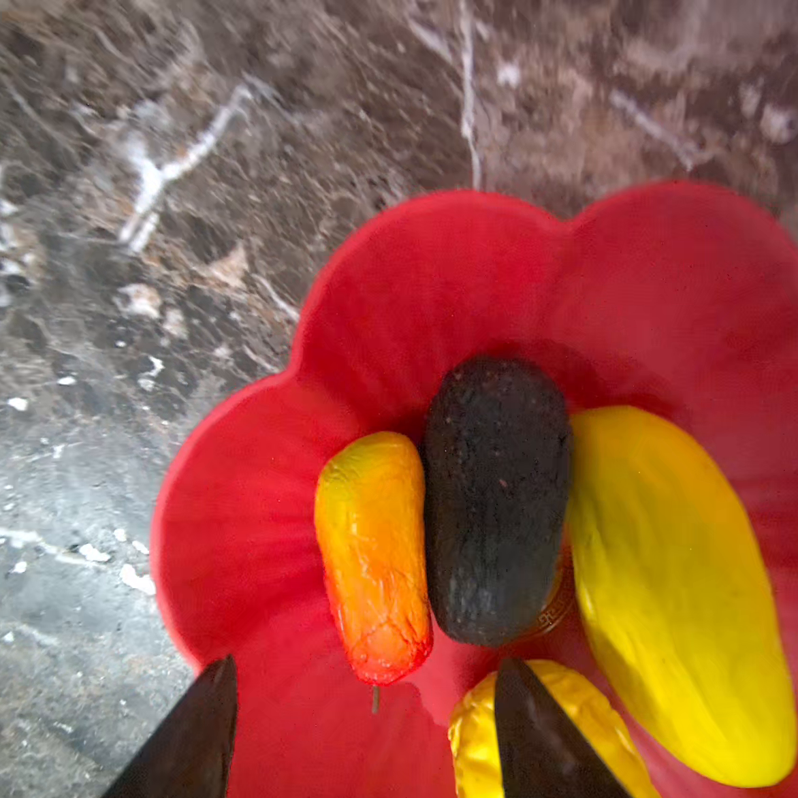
Ignore everything else; how wide is the red-to-yellow mango in meters? Probably around 0.033m.
Depth of the bumpy yellow fruit from the viewer in meters? 0.146m.
Please give distance of the bumpy yellow fruit at pixel (473, 749) from the fruit bowl at pixel (668, 297). In meters, please. Around 0.150m, point to point.
